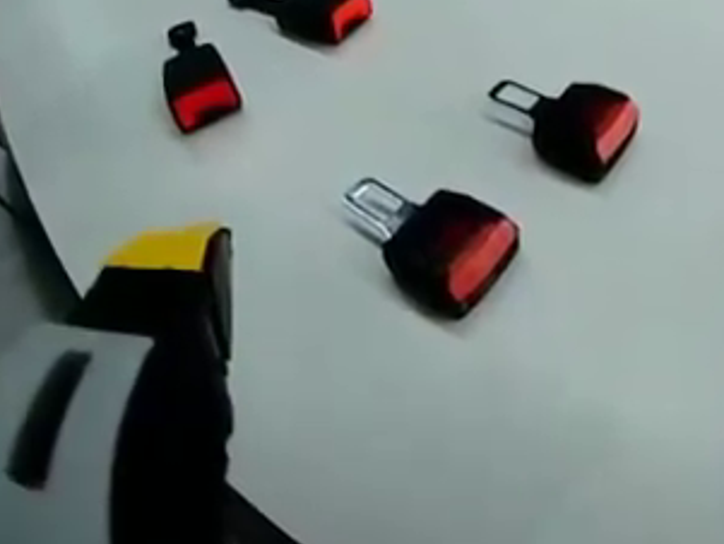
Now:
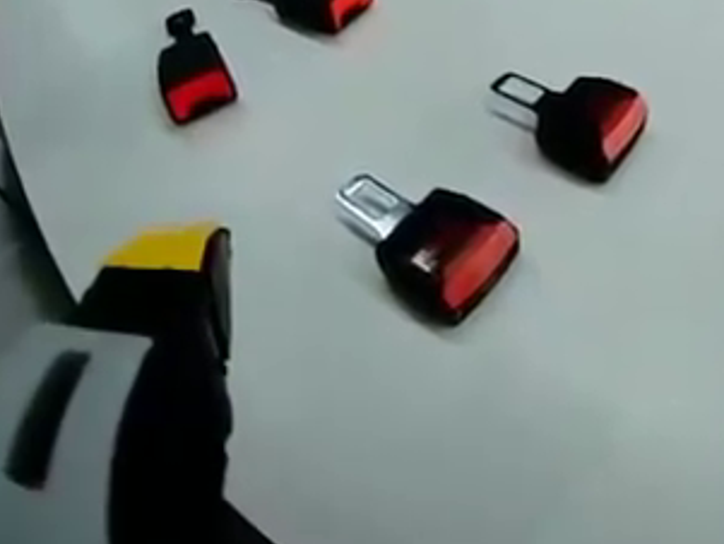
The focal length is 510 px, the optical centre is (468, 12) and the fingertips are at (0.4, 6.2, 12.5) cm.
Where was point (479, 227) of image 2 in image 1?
[482, 226]
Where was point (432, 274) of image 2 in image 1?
[436, 271]
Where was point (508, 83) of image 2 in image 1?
[505, 90]
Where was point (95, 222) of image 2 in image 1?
[99, 225]
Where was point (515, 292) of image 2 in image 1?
[515, 290]
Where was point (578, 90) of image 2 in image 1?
[572, 95]
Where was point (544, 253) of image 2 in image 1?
[542, 254]
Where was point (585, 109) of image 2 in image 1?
[579, 114]
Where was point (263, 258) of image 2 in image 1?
[265, 258]
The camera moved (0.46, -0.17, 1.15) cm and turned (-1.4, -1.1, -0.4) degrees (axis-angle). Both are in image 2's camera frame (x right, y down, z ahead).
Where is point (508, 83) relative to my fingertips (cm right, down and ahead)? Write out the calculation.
In image 1: (505, 90)
Lens distortion: small
Without the rotation = (505, 90) rotated by (1.4, 1.1, 0.4) degrees = (514, 78)
Shift in x = 514 - 508 = 6 px, too small to triangulate
Estimated depth ≈ 30.8 cm
Right of the camera = (x - centre x) · depth / focal length = (508 - 468) · 30.8 / 510 = 2.4 cm
Down from the camera = (y - centre y) · depth / focal length = (83 - 12) · 30.8 / 510 = 4.3 cm
Offset = (right, down, depth) - fingertips = (2.4, 4.3, 30.8) - (0.4, 6.2, 12.5) = (2.0, -1.9, 18.3) cm
Between the fingers? no
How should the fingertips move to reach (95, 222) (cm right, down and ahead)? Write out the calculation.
In image 1: (99, 225)
Lens distortion: too large to triangulate
Estimated depth ≈ 22.2 cm
Right of the camera ≈ -22.1 cm
Down from the camera ≈ 12.4 cm
Offset = (right, down, depth) - fingertips = (-22.1, 12.4, 22.2) - (0.4, 6.2, 12.5) = (-22.5, 6.2, 9.7) cm
Between the fingers? no
